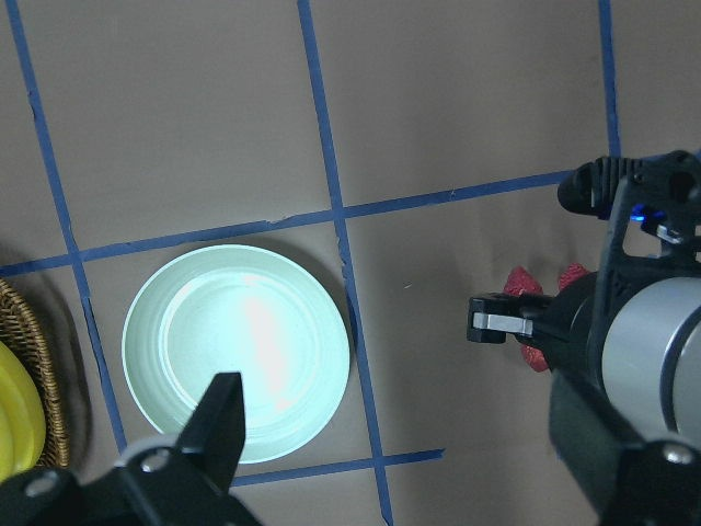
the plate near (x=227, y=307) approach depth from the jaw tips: 0.287 meters
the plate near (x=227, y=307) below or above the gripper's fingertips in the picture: Above
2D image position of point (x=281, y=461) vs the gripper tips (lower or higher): Lower
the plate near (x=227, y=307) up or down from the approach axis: Down
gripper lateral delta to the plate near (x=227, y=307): Left 0.135 meters
